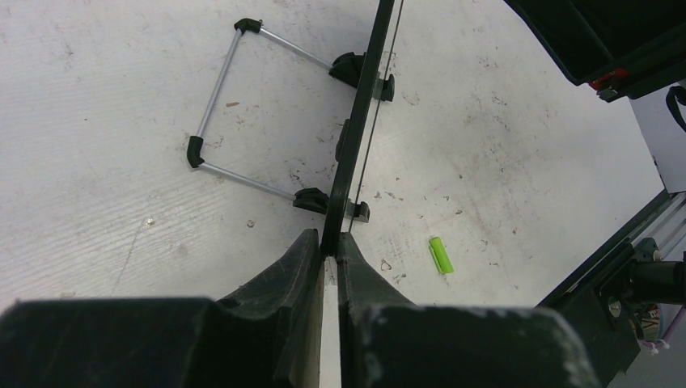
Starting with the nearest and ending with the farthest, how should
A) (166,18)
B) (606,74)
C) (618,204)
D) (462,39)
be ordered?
(606,74)
(166,18)
(462,39)
(618,204)

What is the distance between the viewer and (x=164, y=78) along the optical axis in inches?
11.51

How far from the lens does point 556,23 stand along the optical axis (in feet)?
0.669

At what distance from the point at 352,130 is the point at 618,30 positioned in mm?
173

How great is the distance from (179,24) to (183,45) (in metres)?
0.020

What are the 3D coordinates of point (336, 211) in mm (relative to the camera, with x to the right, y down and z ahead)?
(-1, 5, 125)

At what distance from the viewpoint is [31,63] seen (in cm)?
25.3

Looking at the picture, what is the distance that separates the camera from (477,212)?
0.428 m

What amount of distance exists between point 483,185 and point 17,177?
450mm

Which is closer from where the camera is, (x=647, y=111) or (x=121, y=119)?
(x=121, y=119)

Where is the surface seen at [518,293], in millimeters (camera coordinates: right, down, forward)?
(222, 120, 436)

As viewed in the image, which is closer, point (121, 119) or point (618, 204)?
point (121, 119)

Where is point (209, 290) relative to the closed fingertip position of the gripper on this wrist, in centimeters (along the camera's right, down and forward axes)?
(-10.0, 5.7, 13.1)

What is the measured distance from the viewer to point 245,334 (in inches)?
1.80

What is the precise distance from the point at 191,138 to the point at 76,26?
0.394ft

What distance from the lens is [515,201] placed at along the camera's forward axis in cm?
46.3

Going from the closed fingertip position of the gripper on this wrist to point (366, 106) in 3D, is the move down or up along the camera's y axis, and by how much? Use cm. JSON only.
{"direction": "up", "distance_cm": 5.0}

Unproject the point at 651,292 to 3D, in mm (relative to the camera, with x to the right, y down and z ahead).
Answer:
(451, 136, 502)

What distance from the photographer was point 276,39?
1.124 ft

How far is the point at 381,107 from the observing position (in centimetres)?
38.9

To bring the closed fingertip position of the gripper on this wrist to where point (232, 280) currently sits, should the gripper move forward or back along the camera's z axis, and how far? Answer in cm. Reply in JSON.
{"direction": "forward", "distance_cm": 14.0}

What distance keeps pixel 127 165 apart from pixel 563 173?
560 mm

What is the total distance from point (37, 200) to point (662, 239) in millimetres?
873

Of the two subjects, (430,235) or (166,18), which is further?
(430,235)

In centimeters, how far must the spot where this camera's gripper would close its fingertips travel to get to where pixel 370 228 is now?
21.1

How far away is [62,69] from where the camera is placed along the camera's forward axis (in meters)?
0.261

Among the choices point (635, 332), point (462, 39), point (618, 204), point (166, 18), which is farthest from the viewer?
point (618, 204)
